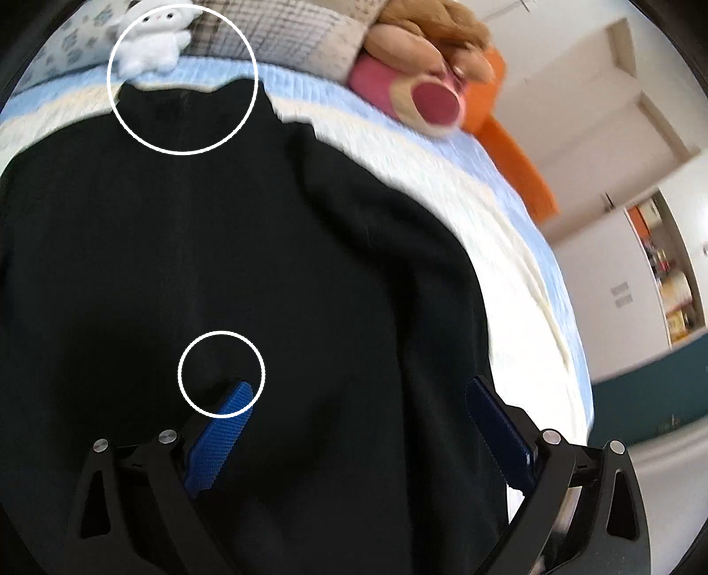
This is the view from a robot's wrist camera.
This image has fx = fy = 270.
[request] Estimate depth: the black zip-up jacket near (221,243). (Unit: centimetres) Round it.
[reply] Roughly 17 centimeters
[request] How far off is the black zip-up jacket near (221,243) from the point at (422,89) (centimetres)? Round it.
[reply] Roughly 55 centimeters
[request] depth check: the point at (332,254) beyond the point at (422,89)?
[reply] No
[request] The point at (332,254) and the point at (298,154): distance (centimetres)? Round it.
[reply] Roughly 12 centimeters
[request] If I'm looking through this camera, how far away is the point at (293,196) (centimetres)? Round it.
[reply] Roughly 23 centimeters
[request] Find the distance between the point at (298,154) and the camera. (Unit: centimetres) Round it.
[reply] Roughly 25 centimeters
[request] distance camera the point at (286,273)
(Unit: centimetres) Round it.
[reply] Roughly 20 centimeters
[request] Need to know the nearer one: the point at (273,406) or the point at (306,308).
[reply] The point at (273,406)
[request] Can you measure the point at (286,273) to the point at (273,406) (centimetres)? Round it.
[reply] Roughly 9 centimeters
